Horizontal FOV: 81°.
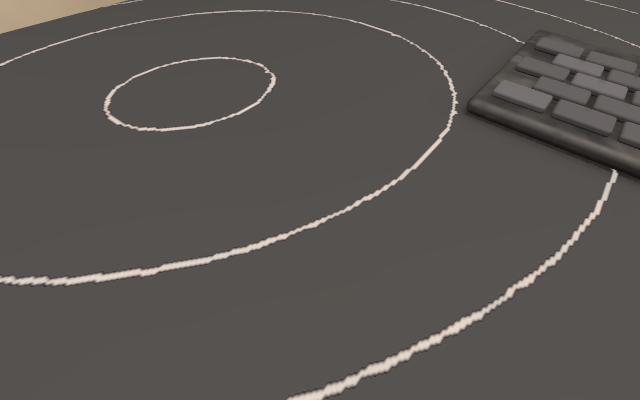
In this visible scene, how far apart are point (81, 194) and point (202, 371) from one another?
175 millimetres

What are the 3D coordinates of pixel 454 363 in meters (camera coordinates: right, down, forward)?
(0.075, 0.091, 0.210)

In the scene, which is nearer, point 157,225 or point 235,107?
point 157,225

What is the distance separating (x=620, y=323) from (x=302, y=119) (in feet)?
0.957

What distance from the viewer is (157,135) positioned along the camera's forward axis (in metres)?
0.343

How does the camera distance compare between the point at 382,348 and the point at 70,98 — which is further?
the point at 70,98

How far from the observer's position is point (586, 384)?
0.206 metres

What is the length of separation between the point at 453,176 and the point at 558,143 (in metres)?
0.117

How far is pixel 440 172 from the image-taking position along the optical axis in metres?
0.326

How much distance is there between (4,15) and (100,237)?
1.481m

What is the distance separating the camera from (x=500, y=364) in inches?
8.32

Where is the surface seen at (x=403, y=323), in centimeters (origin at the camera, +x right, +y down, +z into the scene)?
(5.0, 7.4, 22.6)

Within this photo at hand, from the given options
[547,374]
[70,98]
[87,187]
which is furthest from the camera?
[70,98]

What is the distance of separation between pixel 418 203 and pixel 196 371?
7.67 inches

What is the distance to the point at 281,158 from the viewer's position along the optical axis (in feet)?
1.078

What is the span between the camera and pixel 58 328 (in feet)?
0.701

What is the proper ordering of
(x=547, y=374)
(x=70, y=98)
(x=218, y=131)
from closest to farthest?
(x=547, y=374) < (x=218, y=131) < (x=70, y=98)

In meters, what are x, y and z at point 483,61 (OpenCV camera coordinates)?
(0.211, -0.178, 0.485)

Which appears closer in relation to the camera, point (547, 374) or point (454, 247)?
point (547, 374)

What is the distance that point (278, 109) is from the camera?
0.383m

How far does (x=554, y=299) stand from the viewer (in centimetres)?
24.3

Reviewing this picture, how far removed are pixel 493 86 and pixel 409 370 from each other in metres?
0.320

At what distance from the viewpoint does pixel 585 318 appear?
0.768 feet
